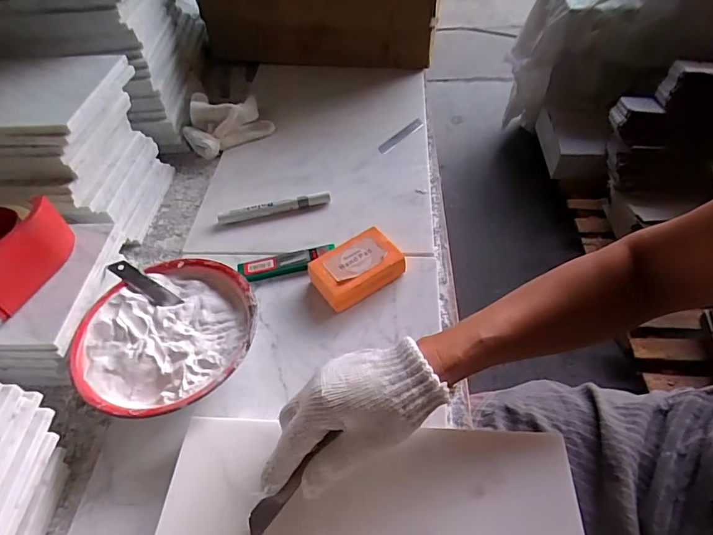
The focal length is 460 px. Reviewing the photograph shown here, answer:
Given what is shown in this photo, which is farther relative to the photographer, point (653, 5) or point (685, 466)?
point (653, 5)

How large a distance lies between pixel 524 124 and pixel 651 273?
1519 mm

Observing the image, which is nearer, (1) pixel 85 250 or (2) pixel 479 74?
(1) pixel 85 250

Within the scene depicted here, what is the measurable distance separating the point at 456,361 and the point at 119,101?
1.693ft

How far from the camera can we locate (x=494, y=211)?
1620 mm

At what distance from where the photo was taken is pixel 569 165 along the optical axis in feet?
4.937

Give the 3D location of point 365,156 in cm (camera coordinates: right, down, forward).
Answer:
(1.3, -15.7, 64.8)

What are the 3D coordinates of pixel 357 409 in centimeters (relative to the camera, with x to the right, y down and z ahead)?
(0.1, 9.7, 31.3)

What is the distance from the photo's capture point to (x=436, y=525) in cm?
32.5

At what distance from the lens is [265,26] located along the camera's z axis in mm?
809

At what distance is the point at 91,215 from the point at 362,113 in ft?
1.326

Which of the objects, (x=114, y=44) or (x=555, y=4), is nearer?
(x=114, y=44)

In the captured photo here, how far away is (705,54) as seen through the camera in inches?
48.65

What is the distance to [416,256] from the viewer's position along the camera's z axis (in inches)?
20.81

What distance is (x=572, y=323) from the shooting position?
35.4cm

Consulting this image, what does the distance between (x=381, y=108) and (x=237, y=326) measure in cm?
44.2

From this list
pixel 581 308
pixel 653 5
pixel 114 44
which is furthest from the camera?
pixel 653 5

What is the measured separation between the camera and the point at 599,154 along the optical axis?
1.472m

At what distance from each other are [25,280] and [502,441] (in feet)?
1.483

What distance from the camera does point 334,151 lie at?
65.9 cm

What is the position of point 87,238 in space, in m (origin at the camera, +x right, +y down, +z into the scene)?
(-0.288, -0.032, 0.490)

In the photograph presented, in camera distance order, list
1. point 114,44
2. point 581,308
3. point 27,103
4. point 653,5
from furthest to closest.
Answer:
point 653,5 > point 114,44 > point 27,103 > point 581,308

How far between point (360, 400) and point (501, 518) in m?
0.136
